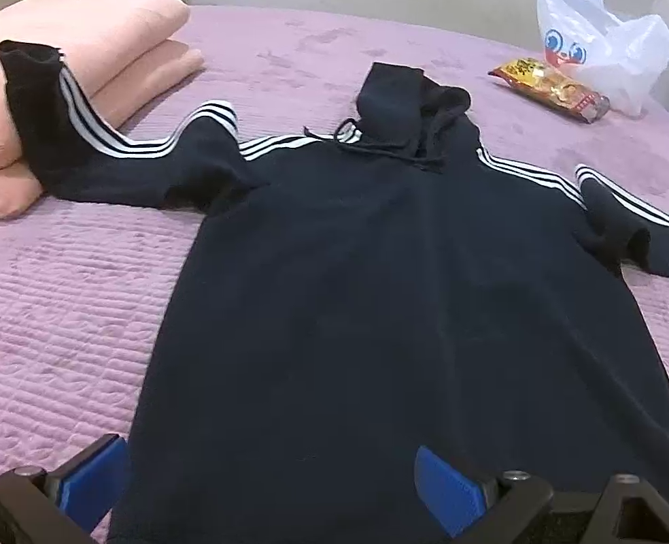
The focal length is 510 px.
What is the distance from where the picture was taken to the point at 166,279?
477 mm

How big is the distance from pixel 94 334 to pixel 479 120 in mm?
763

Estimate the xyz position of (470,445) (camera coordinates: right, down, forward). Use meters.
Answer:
(0.103, 0.124, 0.352)

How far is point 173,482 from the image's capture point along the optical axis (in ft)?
1.012

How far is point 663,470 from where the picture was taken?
13.46 inches

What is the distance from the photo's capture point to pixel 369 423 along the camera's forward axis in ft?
1.190

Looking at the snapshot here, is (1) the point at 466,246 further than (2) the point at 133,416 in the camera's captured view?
Yes

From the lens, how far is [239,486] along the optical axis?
1.030 feet

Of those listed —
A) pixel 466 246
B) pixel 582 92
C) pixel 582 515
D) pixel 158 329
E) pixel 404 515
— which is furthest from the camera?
pixel 582 92

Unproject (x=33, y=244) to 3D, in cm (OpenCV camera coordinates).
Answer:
(-33.4, -3.7, 50.2)

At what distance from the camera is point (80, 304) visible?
43.8 centimetres

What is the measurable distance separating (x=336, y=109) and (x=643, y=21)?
1.016 meters

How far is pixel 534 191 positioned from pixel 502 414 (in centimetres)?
39.7

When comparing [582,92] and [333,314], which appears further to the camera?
[582,92]

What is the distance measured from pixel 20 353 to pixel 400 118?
0.599 metres

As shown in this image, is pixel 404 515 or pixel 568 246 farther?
pixel 568 246

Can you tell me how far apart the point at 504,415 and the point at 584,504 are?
0.311 meters

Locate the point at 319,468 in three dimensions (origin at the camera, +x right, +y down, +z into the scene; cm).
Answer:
(-0.8, 13.3, 33.0)

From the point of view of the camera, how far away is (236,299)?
0.447 metres

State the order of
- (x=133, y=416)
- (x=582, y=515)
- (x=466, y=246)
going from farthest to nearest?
(x=466, y=246), (x=133, y=416), (x=582, y=515)

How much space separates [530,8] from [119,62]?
194.7 cm

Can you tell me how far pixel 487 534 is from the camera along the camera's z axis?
0.073 m

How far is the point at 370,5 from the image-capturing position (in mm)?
2056
